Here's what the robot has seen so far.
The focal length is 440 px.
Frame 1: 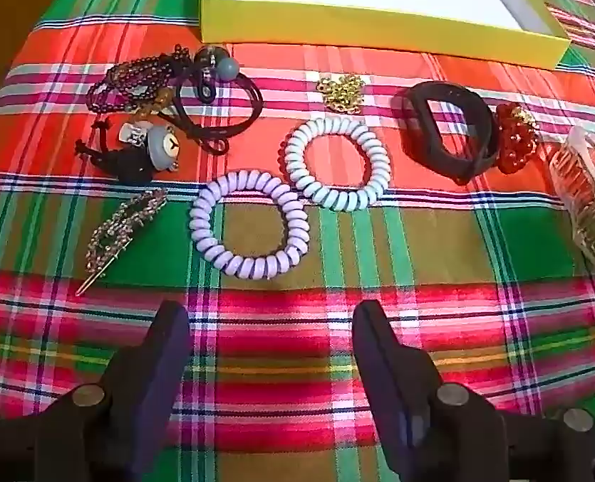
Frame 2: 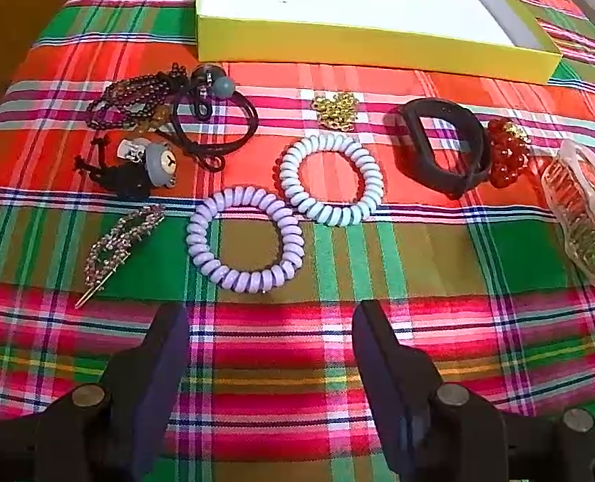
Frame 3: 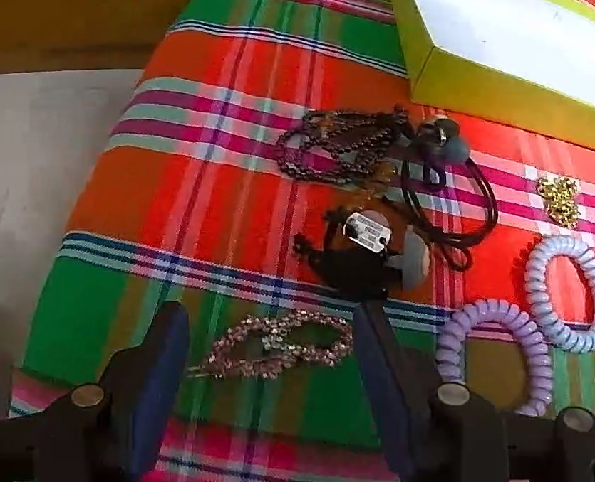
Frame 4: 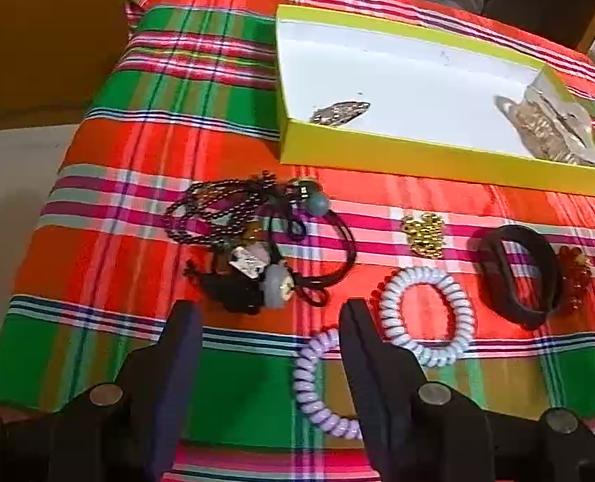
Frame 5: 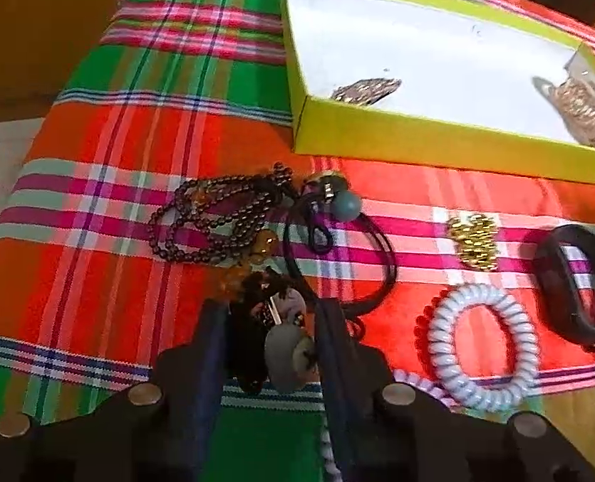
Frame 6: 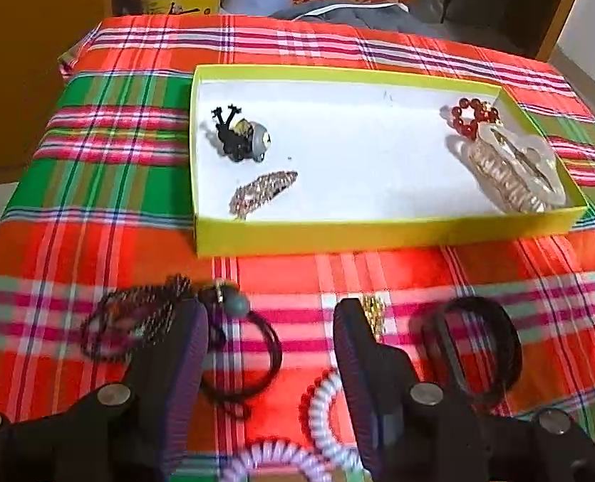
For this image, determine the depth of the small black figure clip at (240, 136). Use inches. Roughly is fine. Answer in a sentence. In this image, the depth of the small black figure clip at (240, 136) is roughly 11 inches.
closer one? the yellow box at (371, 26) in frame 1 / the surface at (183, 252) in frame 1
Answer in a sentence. Of the yellow box at (371, 26) in frame 1 and the surface at (183, 252) in frame 1, nearest the camera position is the surface at (183, 252) in frame 1.
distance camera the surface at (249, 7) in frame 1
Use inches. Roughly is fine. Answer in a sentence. The distance between the lens and the surface at (249, 7) in frame 1 is 9 inches.
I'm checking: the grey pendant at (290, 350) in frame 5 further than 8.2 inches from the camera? No.
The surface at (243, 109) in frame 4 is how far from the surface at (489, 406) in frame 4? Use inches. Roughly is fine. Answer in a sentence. The distance of the surface at (489, 406) in frame 4 from the surface at (243, 109) in frame 4 is about 9 inches.
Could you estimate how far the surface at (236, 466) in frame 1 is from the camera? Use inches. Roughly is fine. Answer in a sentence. The camera depth at the surface at (236, 466) in frame 1 is 6 inches.
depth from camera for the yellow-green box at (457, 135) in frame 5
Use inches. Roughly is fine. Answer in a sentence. The yellow-green box at (457, 135) in frame 5 is at a depth of 8 inches.
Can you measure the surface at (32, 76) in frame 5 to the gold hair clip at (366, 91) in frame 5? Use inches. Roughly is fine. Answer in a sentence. A string stretched from the surface at (32, 76) in frame 5 to the gold hair clip at (366, 91) in frame 5 would measure 30 inches.
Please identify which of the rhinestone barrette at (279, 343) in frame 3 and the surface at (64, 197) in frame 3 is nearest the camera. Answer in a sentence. Weighing the rhinestone barrette at (279, 343) in frame 3 against the surface at (64, 197) in frame 3 for camera distance, the nearer is the rhinestone barrette at (279, 343) in frame 3.
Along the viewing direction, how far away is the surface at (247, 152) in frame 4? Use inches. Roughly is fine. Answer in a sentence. The surface at (247, 152) in frame 4 appears at a camera distance of 10 inches.
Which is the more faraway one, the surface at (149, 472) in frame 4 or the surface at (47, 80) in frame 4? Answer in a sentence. Comparing the surface at (149, 472) in frame 4 with the surface at (47, 80) in frame 4, the object at greater depth is the surface at (47, 80) in frame 4.
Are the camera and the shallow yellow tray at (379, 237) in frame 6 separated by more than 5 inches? Yes.
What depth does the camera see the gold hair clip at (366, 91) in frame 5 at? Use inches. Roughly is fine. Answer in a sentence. In camera coordinates, the gold hair clip at (366, 91) in frame 5 has a depth of 9 inches.
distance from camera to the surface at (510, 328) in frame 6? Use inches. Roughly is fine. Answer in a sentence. The camera is separated from the surface at (510, 328) in frame 6 by 9 inches.
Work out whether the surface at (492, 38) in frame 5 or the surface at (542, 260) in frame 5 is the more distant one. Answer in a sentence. Between the surface at (492, 38) in frame 5 and the surface at (542, 260) in frame 5, the more distant from the lens is the surface at (492, 38) in frame 5.
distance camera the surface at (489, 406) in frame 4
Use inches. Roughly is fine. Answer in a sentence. From where the picture was taken, the surface at (489, 406) in frame 4 is about 8 inches away.
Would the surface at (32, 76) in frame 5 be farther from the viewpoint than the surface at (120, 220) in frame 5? Yes.
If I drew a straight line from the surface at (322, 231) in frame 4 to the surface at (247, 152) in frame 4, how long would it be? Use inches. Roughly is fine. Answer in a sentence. The surface at (322, 231) in frame 4 and the surface at (247, 152) in frame 4 sit about 3 inches from each other.
